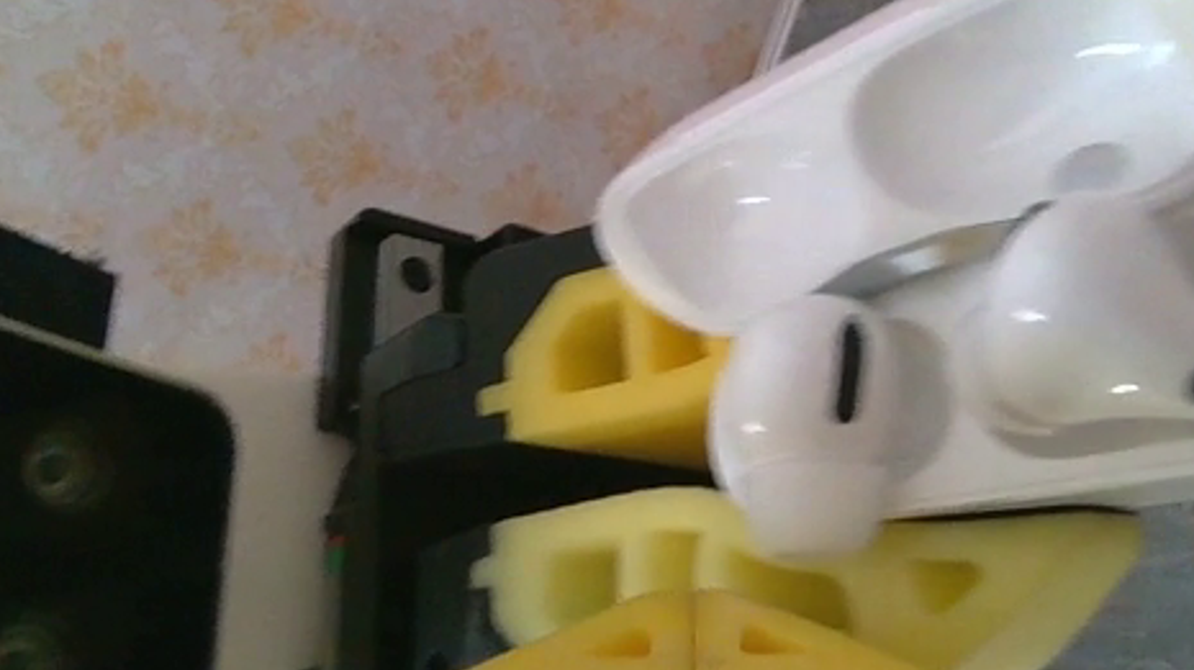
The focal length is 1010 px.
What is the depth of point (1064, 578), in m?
0.087
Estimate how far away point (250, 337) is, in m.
0.599
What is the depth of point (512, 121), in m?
0.646
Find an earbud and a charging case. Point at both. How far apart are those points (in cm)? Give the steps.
Earbud: pixel (1095, 322), depth ≈ 6.6 cm
Charging case: pixel (1084, 57), depth ≈ 7.1 cm
Gap across the image ≈ 1.9 cm
Depth gap = 7.1 - 6.6 = 0.5 cm
Straight-line distance = √(gap across the image² + depth gap²) = √(1.9² + 0.5²) = 2.0 cm
